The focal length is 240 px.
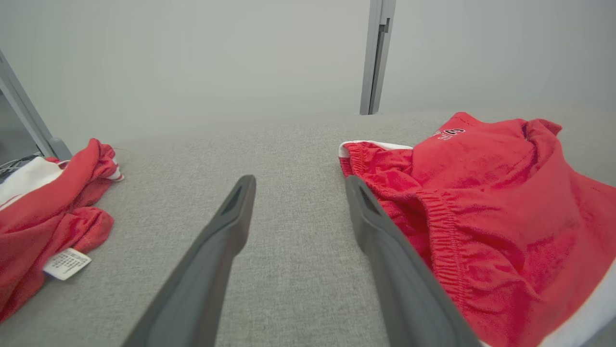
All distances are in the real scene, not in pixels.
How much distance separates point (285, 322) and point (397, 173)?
161 mm

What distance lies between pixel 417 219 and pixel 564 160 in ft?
0.479

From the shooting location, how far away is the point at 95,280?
184 mm

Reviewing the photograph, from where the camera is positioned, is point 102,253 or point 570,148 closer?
point 102,253

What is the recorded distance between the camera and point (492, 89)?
73.4 centimetres

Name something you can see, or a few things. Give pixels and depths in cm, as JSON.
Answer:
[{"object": "waistband", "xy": [433, 212], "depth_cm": 15.6}]

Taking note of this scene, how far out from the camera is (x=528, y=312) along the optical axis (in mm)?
119

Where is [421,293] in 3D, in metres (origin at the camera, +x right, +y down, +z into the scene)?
(0.029, 0.032, 0.060)

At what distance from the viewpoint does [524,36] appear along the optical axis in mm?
646

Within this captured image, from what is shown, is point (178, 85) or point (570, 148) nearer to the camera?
point (570, 148)

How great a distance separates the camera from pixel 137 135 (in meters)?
0.722

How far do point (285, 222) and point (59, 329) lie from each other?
180 millimetres

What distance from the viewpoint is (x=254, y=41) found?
60.4 centimetres

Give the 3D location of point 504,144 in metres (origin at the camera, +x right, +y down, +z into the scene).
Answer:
(0.200, -0.024, 0.235)

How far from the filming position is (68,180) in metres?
0.245

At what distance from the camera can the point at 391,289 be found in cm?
6.4

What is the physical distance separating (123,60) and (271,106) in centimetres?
40.4

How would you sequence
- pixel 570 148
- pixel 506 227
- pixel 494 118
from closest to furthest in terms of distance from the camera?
pixel 506 227 < pixel 570 148 < pixel 494 118
